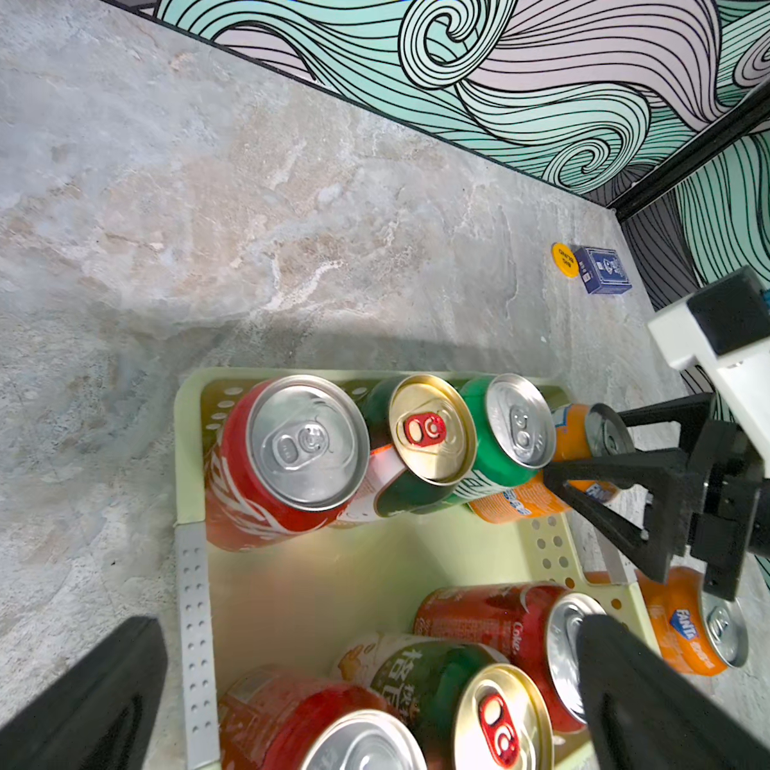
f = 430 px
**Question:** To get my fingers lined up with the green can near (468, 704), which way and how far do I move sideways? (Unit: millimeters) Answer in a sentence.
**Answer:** The TCP must translate sideways to align with the green can near (468, 704), by 40 mm right.

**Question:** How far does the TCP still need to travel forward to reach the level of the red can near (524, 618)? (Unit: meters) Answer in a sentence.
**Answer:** Depth-wise, along the approach, the red can near (524, 618) lies in front of the fingers by 0.083 m.

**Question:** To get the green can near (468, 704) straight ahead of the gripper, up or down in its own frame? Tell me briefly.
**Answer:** It's down.

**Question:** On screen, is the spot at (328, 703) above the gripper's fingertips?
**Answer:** Nope.

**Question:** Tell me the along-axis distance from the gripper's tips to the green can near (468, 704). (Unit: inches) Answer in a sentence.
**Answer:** The green can near (468, 704) lies ahead of the gripper tips, along the gripper axis, by 1.5 in.

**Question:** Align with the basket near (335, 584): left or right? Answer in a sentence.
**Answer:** For alignment with the basket near (335, 584), the direction of travel is left.

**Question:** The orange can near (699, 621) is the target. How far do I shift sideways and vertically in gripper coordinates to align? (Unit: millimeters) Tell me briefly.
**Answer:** Move 215 mm right and 162 mm down.

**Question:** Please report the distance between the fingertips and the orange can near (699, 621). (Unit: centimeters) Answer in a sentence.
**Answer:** From the end effector fingertips to the orange can near (699, 621) it is 29.7 cm.

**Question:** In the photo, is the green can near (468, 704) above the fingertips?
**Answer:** Nope.

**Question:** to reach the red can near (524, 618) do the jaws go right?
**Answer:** yep

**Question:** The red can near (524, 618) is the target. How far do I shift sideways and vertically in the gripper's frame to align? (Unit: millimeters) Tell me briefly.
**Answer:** Move 78 mm right and 104 mm down.

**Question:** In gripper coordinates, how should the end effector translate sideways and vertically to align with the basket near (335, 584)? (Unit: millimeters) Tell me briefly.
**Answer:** Move 21 mm left and 141 mm down.

